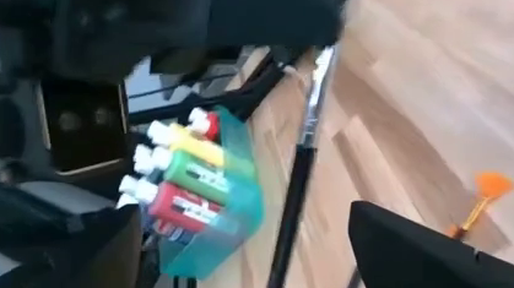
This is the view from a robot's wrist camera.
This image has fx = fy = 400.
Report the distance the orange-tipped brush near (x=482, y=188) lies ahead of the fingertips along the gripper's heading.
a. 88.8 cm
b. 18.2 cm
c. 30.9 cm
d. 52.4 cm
b. 18.2 cm
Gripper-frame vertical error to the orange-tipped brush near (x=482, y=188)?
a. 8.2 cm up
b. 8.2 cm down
b. 8.2 cm down
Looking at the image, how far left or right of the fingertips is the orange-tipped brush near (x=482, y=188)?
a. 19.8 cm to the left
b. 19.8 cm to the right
b. 19.8 cm to the right
